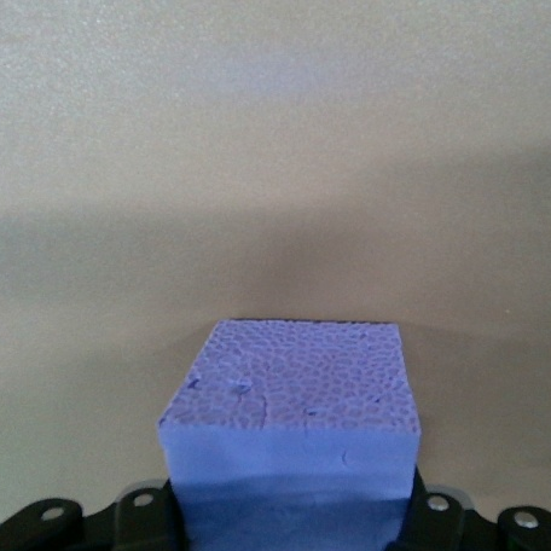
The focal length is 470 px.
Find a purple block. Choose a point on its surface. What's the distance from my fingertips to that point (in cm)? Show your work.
Where the fingertips would meet: at (303, 472), depth ≈ 16.4 cm
Purple block: at (289, 428), depth ≈ 10.7 cm
Forward = object depth − fingertip depth = 10.7 − 16.4 = -5.7 cm
Right of the fingertips ≈ 0.1 cm
Down from the fingertips ≈ -3.2 cm
Total distance = √(forward² + right² + down²) = √((-5.7)² + 0.1² + (-3.2)²) = 6.5 cm
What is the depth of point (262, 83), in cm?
13.2
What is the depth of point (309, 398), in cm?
11.8
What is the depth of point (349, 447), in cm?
10.9
